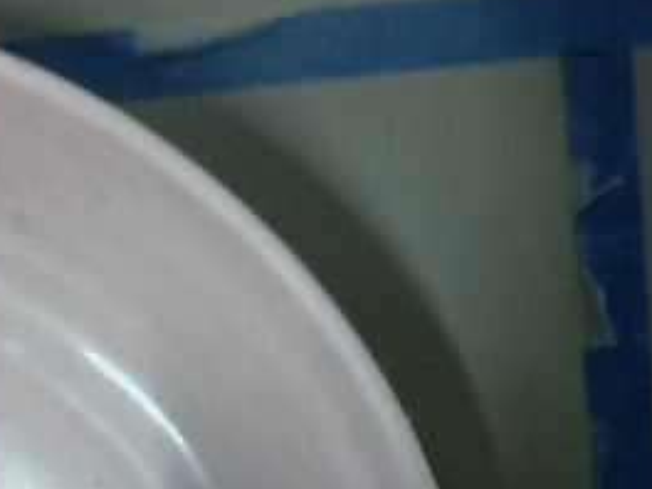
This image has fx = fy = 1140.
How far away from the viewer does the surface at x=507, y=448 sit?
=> 174mm
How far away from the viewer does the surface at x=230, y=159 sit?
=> 174mm
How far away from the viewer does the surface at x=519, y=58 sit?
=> 171mm
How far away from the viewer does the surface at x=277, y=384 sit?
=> 166mm
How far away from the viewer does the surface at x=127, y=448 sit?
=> 175mm
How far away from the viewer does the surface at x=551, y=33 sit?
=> 171mm
